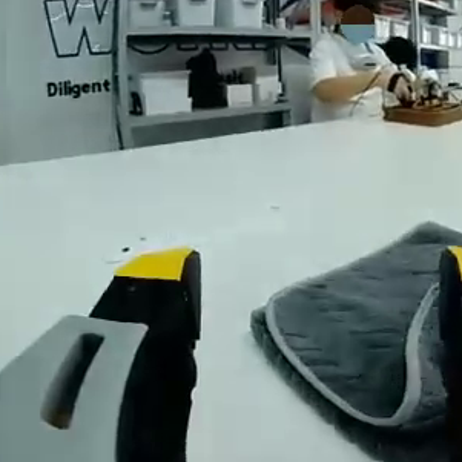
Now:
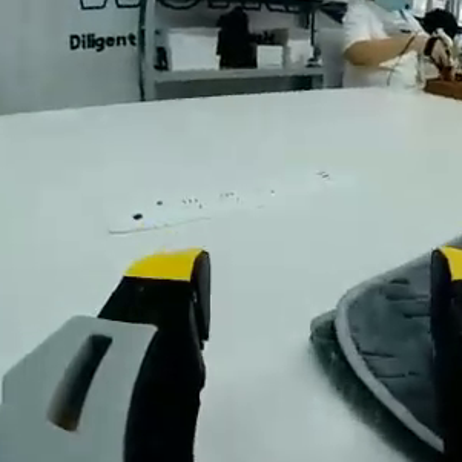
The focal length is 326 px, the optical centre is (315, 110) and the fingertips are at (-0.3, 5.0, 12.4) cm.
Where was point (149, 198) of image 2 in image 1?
[133, 235]
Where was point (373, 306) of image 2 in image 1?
[295, 303]
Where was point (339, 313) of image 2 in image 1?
[269, 309]
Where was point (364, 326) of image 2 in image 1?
[288, 317]
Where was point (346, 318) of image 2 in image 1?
[273, 313]
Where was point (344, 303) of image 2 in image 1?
[273, 300]
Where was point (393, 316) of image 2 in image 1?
[310, 311]
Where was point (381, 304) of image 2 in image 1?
[302, 302]
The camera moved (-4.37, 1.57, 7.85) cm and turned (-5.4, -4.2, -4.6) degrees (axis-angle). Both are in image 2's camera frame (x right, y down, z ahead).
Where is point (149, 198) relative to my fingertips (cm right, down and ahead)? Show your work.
In image 1: (133, 235)
Lens distortion: too large to triangulate
Depth ≈ 30.9 cm
Right of the camera ≈ -17.9 cm
Down from the camera ≈ 9.5 cm
Offset = (right, down, depth) - fingertips = (-17.9, 9.5, 30.9) - (-0.3, 5.0, 12.4) = (-17.6, 4.5, 18.5) cm
If I closed now, would that point be between the fingertips? no
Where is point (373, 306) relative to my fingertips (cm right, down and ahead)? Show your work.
In image 1: (295, 303)
Lens distortion: too large to triangulate
Depth ≈ 16.5 cm
Right of the camera ≈ 3.4 cm
Down from the camera ≈ 11.6 cm
Offset = (right, down, depth) - fingertips = (3.4, 11.6, 16.5) - (-0.3, 5.0, 12.4) = (3.7, 6.6, 4.1) cm
If I closed now, would that point be between the fingertips? no
